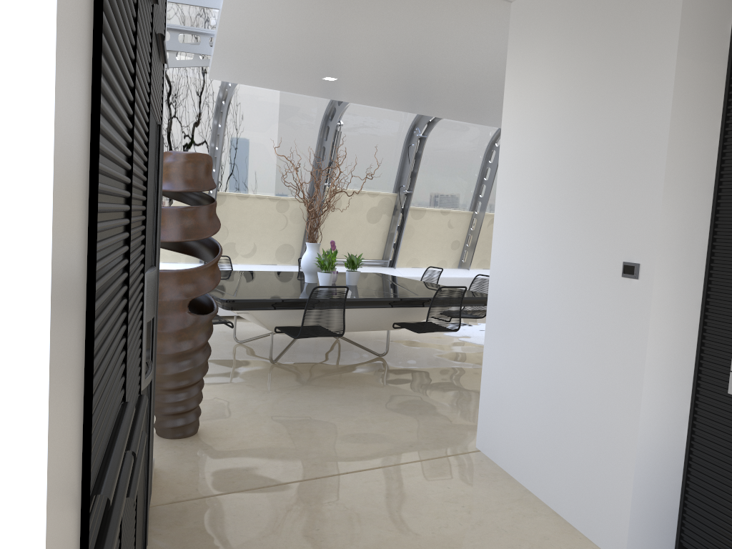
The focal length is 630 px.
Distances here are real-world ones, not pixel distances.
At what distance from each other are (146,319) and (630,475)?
2.17 metres

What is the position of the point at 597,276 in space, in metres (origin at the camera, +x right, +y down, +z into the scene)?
(1.13, 0.01, 3.09)

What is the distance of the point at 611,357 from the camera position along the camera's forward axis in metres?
2.97

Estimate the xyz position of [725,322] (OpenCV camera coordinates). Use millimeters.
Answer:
(1537, 203, 2713)

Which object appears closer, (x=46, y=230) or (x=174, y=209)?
(x=46, y=230)

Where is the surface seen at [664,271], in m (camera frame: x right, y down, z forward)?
(1.29, -0.01, 2.74)

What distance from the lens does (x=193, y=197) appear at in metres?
4.24

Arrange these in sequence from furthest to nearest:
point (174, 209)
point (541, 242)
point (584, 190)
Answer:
point (174, 209), point (541, 242), point (584, 190)

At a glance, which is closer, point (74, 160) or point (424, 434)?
point (74, 160)

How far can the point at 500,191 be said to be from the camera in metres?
4.07

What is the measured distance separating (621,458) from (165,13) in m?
2.94

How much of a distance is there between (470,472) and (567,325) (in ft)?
3.75

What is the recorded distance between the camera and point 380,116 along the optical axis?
929cm

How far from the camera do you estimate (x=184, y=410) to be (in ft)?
13.3

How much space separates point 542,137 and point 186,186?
7.02ft

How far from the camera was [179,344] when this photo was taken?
3962 millimetres

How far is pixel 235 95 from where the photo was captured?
821 cm

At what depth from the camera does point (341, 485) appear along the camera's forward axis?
11.5ft

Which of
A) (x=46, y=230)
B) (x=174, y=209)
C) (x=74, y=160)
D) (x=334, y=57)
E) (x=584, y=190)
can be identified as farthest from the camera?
(x=334, y=57)

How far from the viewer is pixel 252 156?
8738mm

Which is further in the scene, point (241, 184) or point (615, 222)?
point (241, 184)

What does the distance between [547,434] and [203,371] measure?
7.10 ft

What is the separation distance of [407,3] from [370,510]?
313 cm
